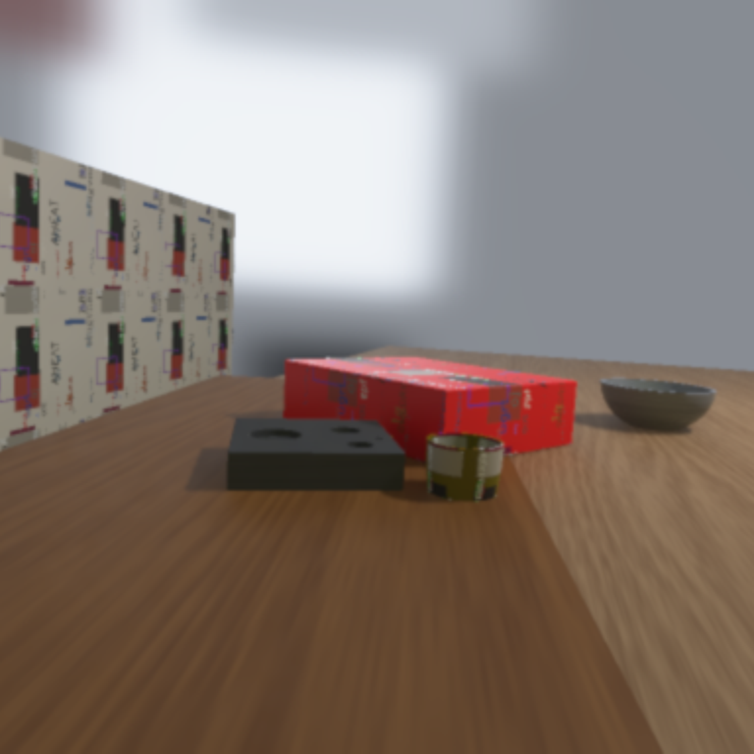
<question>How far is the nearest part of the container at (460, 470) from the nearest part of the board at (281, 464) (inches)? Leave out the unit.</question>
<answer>0.4</answer>
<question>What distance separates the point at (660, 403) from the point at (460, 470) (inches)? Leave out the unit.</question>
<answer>10.6</answer>
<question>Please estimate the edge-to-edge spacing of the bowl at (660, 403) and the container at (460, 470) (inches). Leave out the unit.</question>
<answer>9.0</answer>
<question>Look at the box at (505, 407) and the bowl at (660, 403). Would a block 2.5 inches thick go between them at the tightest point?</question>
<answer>Yes.</answer>
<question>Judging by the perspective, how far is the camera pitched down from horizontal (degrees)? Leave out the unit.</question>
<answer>7</answer>
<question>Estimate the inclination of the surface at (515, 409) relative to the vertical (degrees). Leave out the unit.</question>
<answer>0</answer>
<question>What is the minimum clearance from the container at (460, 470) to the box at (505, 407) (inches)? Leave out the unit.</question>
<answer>1.0</answer>
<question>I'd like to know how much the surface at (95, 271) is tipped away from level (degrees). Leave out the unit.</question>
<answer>90</answer>
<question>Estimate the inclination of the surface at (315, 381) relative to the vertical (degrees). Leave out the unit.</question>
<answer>0</answer>
